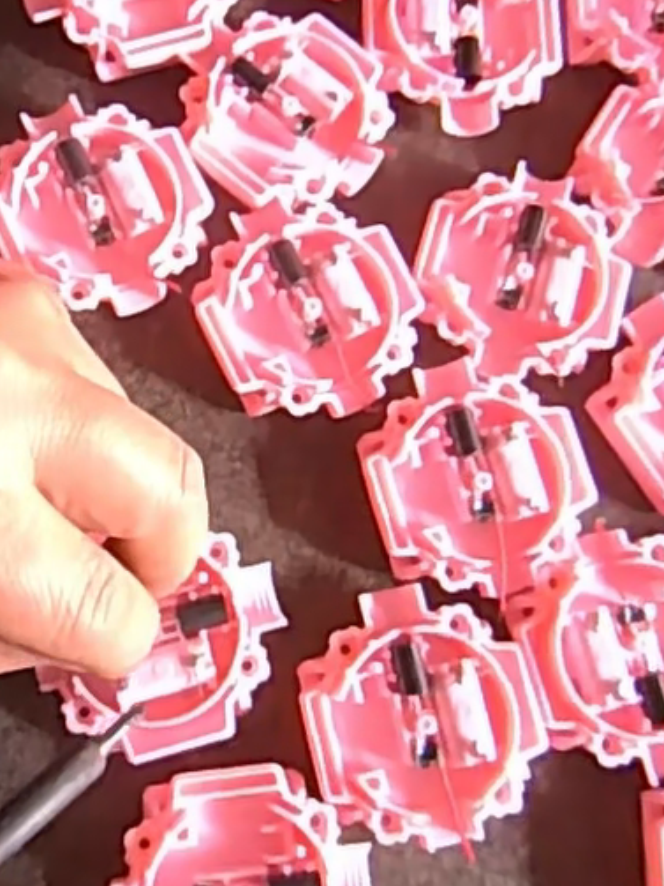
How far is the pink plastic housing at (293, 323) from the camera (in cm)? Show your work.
Endpoints: (192, 304), (424, 304)
Physical size: about 5.8 cm
Apparent size = 424 - 192 = 232 px
Focal length: about 1070 px
Depth = focal length * physical size / apparent size = 1070 * 5.8 / 232 = 26.8 cm
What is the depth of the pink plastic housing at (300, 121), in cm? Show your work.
Endpoints: (184, 109), (393, 111)
Physical size: about 5.4 cm
Apparent size = sqrt((393 - 184)^2 + (111 - 109)^2) = 209 px
Depth = focal length * physical size / apparent size = 1070 * 5.4 / 209 = 27.6 cm
